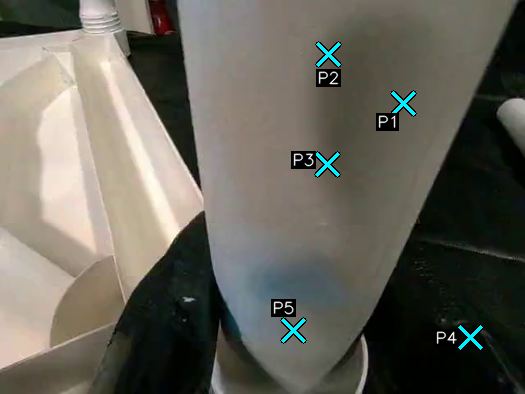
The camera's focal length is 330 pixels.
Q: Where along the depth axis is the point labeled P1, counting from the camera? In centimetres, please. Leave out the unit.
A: 4.2
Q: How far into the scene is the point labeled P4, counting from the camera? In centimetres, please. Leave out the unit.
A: 5.9
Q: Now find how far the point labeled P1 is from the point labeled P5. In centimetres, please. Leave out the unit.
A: 5.1
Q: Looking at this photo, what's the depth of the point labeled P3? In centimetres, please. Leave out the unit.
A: 4.6
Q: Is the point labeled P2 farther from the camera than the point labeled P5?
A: No.
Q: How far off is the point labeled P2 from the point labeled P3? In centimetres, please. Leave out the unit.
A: 1.5
